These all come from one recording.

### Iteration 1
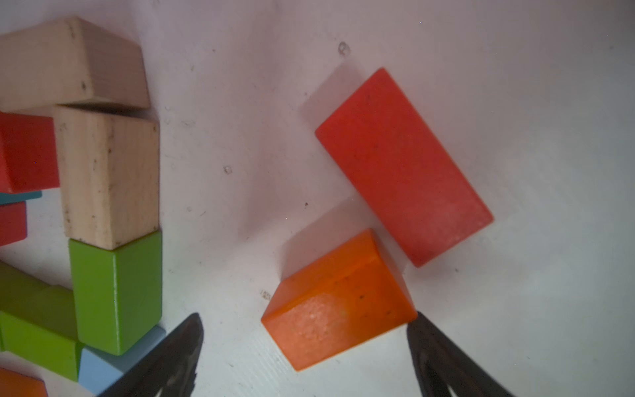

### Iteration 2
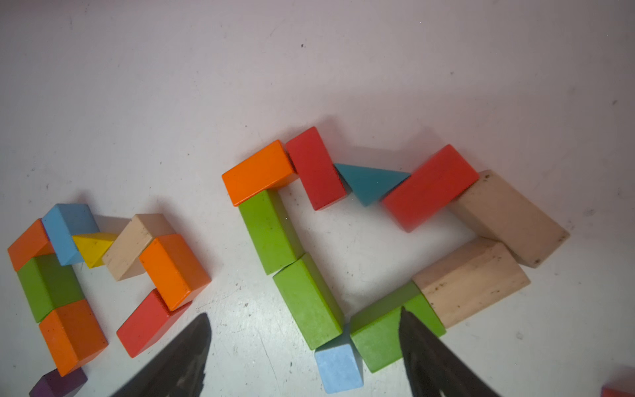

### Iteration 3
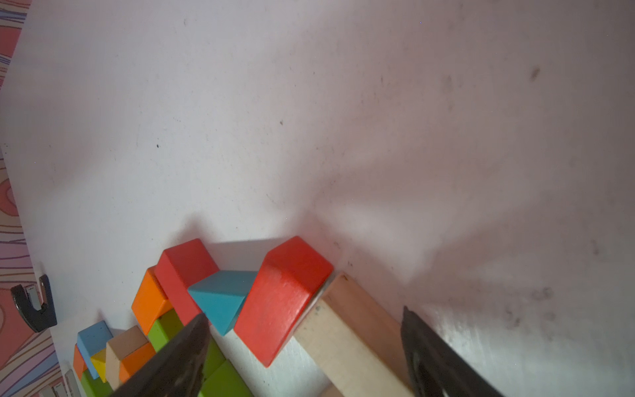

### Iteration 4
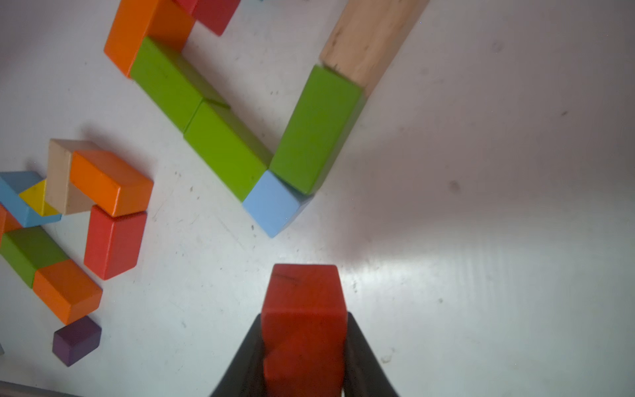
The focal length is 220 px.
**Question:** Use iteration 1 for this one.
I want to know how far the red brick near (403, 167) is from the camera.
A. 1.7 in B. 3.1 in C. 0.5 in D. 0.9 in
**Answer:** B.

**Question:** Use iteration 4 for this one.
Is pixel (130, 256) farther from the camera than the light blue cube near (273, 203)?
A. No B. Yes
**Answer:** B.

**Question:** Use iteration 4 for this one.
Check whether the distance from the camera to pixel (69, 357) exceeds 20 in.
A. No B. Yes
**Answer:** A.

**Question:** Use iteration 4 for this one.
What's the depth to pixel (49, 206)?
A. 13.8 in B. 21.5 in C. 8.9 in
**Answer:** C.

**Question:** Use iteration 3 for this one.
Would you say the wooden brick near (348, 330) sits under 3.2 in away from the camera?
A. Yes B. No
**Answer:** B.

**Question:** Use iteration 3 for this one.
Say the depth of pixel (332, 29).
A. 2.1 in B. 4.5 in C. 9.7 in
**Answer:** B.

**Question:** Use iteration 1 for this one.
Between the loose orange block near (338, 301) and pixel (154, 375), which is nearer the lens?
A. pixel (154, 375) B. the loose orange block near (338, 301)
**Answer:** A.

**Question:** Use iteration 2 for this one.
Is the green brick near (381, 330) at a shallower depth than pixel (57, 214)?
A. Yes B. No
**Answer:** A.

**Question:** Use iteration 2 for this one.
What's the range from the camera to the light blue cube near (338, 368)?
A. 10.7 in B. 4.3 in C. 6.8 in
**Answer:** C.

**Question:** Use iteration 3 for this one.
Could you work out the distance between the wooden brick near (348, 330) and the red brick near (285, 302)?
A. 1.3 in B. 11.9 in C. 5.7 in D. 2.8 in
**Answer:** A.

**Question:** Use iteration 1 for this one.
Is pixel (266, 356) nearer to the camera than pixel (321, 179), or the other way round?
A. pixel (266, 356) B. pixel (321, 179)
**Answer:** B.

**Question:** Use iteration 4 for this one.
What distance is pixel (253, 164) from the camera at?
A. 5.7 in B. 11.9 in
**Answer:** A.

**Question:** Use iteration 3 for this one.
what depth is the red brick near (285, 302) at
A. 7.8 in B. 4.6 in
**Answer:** B.

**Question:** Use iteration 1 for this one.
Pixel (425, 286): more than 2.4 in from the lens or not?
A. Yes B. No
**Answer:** A.

